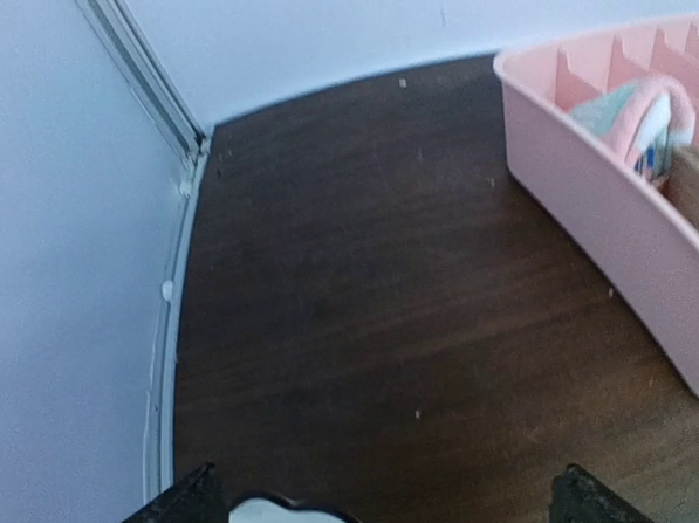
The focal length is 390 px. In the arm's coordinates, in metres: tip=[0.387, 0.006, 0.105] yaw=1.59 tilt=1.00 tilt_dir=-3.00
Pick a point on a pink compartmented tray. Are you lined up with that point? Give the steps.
Pink compartmented tray: at (680, 288)
Spot straight below the gripper: (425, 502)
Gap right in the image: about 0.124 m
Gap up in the image: about 0.071 m
Image right, in the arm's axes = (cos(yaw), sin(yaw)) = (cos(1.59), sin(1.59)) = (-0.019, 1.000)
Image up, in the arm's axes = (-sin(yaw), cos(yaw)) = (-1.000, -0.019)
Move = gap right * image right + gap up * image up = 0.124 * (-0.019, 1.000) + 0.071 * (-1.000, -0.019) = (-0.073, 0.123) m
Goal = tip + move = (0.387, 0.006) + (-0.073, 0.123) = (0.314, 0.129) m
Length of the move = sqrt((-0.073)^2 + 0.123^2) = 0.143 m
Lined up (within 0.02 m)? 0.143 >= 0.02, so no
